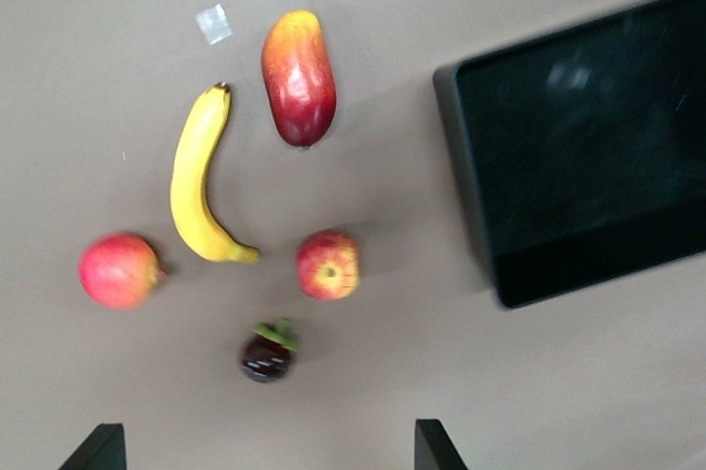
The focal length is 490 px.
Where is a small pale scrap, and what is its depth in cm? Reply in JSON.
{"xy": [214, 23], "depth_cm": 46.9}
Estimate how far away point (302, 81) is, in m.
0.438
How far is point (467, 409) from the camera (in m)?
0.637
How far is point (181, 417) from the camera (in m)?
0.632
